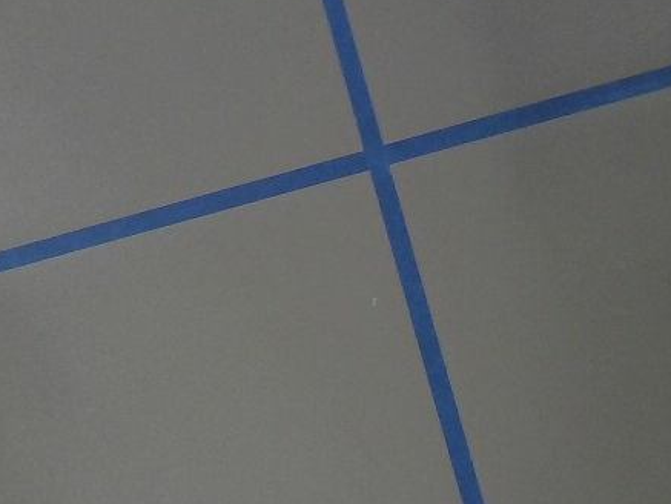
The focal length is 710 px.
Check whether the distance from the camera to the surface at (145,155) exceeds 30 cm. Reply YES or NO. YES.
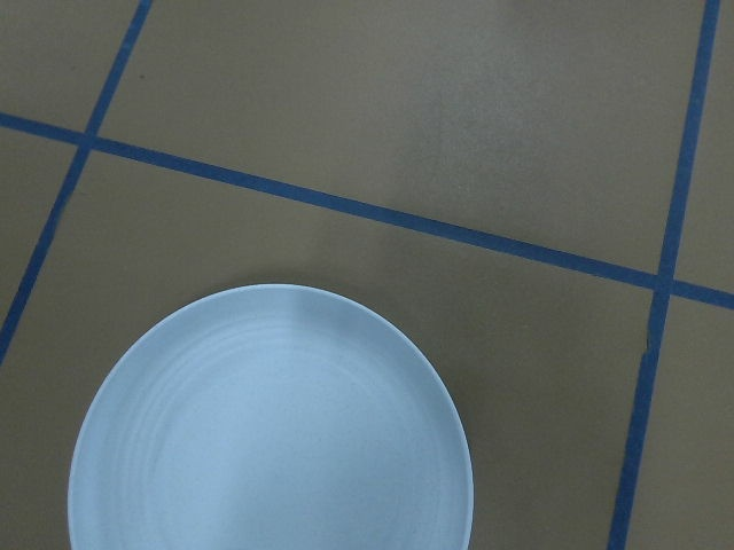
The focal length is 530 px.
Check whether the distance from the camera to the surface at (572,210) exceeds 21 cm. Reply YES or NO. YES.
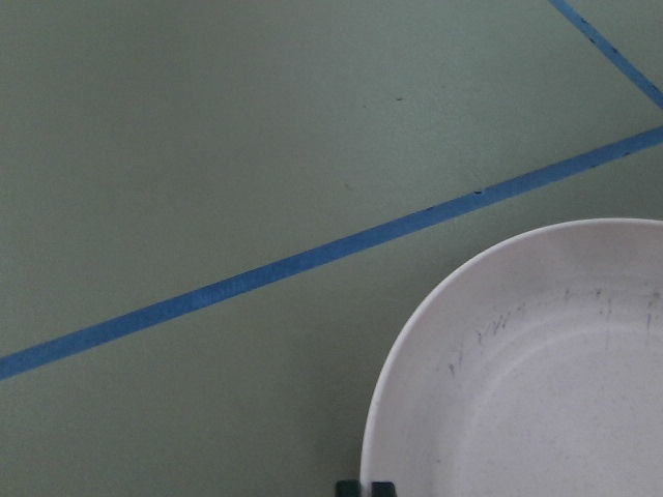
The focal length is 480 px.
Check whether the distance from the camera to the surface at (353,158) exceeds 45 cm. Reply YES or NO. NO.
